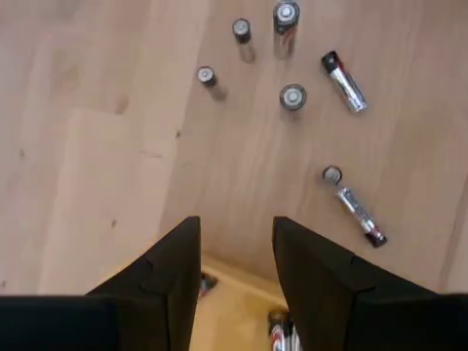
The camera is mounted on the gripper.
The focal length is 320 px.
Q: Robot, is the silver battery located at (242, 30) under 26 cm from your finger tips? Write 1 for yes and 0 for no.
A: 1
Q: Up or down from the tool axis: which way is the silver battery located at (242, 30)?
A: up
